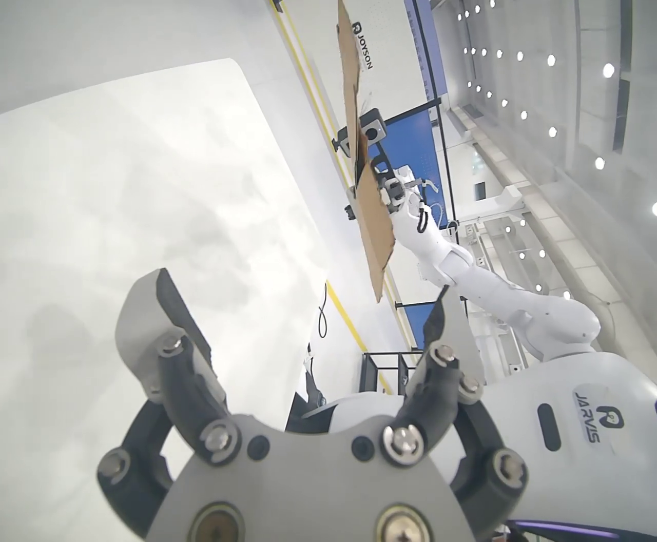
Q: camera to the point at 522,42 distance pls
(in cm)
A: Depth: 385.4 centimeters.
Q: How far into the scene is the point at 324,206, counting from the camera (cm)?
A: 247.6 centimeters from the camera.
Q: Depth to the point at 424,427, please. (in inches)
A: The camera is 2.5 inches from the point at 424,427.
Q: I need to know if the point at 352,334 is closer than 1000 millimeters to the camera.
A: No
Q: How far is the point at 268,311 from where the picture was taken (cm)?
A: Roughly 50.2 centimeters from the viewpoint.
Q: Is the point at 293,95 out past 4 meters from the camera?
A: No
